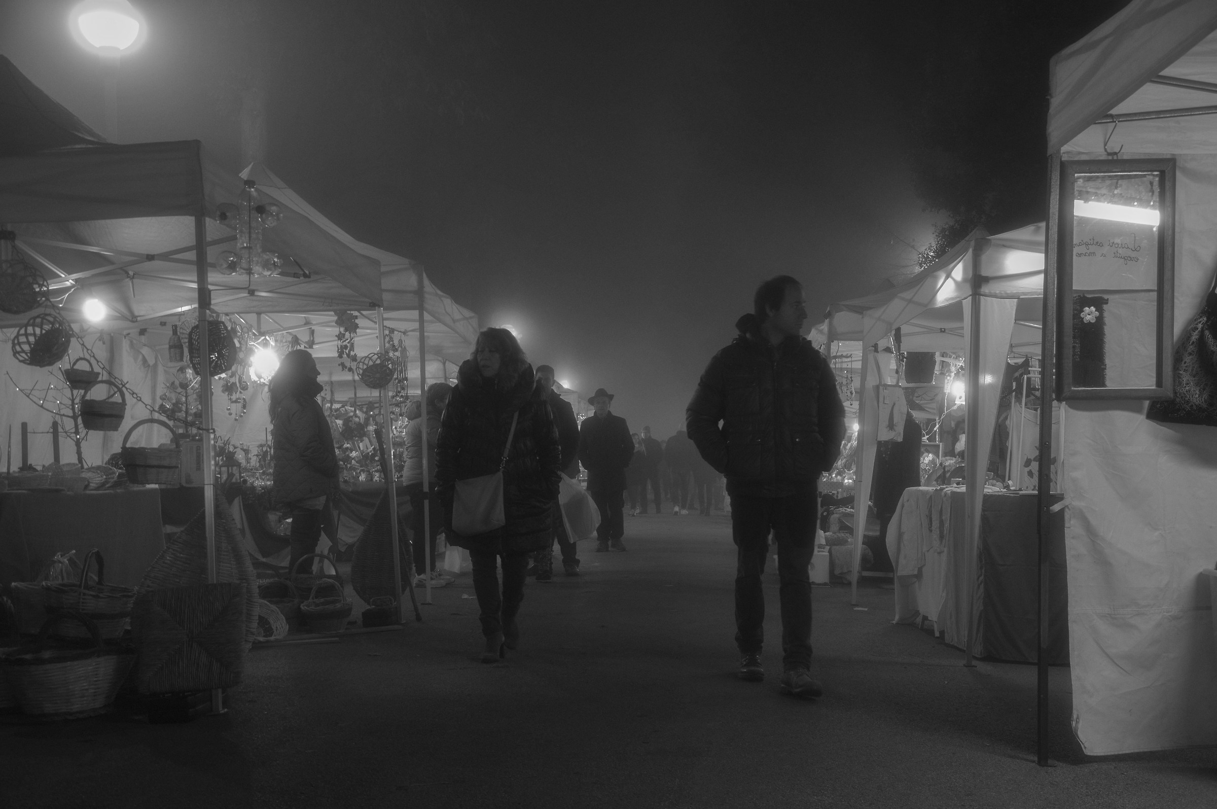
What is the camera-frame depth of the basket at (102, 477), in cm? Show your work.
Opposite edges: (79, 475), (120, 472)
Physical size across the view ≈ 20.4 cm
Apparent size = √((120 - 79)² + (475 - 472)²) = 41 px
Focal length ≈ 1320 px
Distance from the camera = focal length × physical size / apparent size = 1320 × 20.4 / 41 = 656.8 cm
